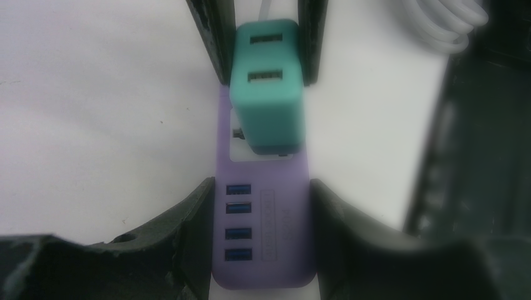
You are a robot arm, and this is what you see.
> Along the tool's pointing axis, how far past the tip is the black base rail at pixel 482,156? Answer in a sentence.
Along the tool axis, the black base rail at pixel 482,156 sits beyond the tool tip by 2.7 cm.
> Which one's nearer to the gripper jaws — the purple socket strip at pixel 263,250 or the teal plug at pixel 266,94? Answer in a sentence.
Between the teal plug at pixel 266,94 and the purple socket strip at pixel 263,250, the end-of-arm tool is nearest to the purple socket strip.
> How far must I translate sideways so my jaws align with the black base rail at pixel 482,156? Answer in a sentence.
The left/right gap between the gripper fingers and the black base rail at pixel 482,156 measures 14.1 cm to the right.
